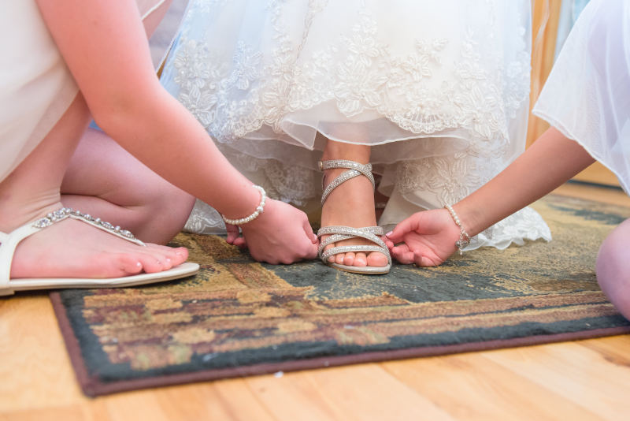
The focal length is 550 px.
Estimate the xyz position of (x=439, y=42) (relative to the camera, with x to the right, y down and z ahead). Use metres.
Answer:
(0.19, -0.25, 0.83)

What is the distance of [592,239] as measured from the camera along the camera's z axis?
4.17 ft

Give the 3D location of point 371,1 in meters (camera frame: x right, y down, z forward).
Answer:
(0.09, -0.32, 0.83)

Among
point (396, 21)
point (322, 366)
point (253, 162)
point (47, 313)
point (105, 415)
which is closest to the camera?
point (105, 415)

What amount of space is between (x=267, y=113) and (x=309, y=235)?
21 cm

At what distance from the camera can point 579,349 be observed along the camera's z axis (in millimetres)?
598

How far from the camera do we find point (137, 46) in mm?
600

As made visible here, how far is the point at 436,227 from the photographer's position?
0.89m

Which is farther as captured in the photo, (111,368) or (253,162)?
(253,162)

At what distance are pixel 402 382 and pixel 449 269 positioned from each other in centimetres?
43

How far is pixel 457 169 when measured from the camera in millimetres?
980

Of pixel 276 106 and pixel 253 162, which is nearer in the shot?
pixel 276 106

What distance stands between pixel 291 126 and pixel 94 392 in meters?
0.52

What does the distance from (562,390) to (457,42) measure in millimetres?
544

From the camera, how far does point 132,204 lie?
34.5 inches

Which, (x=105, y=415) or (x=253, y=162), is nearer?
(x=105, y=415)

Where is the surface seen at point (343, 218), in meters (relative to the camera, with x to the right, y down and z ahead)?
(0.05, 0.01, 0.87)

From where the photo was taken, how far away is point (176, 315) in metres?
0.58

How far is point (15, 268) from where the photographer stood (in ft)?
2.08

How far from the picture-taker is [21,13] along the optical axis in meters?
0.59

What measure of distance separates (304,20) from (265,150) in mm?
255

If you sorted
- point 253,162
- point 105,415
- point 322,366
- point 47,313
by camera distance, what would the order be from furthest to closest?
1. point 253,162
2. point 47,313
3. point 322,366
4. point 105,415

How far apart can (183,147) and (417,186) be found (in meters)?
0.48
